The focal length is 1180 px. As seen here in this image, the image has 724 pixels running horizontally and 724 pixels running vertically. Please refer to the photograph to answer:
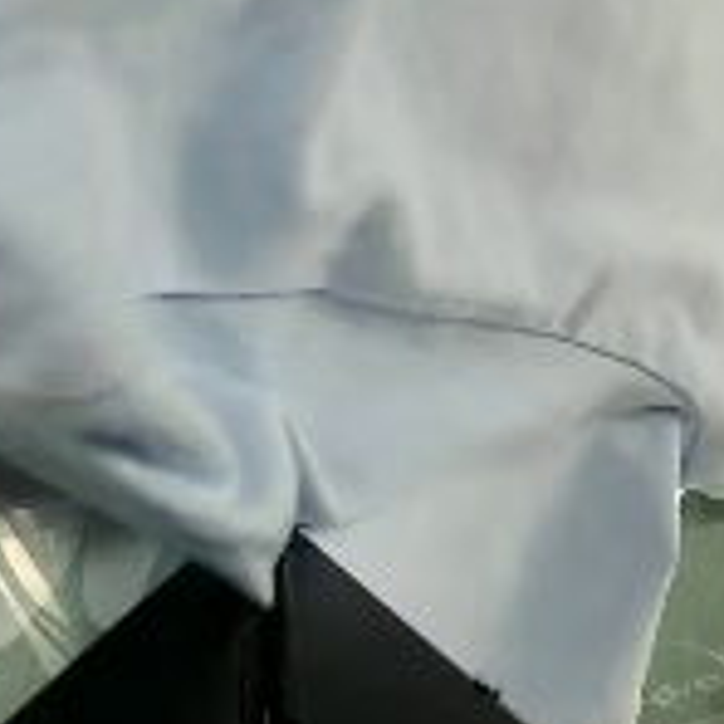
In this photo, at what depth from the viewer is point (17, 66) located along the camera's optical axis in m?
0.125

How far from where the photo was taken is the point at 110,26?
0.132 metres

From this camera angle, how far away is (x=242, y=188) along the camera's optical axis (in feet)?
0.503

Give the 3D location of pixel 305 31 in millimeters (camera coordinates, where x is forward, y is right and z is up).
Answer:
(152, -7, 43)

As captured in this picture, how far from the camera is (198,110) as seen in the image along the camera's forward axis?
14.7cm

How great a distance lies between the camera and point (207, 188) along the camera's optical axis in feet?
0.500

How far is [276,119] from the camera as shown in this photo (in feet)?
0.501

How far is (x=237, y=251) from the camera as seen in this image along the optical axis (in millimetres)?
156

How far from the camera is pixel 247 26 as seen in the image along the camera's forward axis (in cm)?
14.7

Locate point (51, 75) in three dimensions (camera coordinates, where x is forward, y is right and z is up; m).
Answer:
(0.128, -0.034, 0.032)

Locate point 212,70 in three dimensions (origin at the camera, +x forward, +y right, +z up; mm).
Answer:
(146, -19, 36)

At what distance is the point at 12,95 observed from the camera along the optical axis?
0.125 m
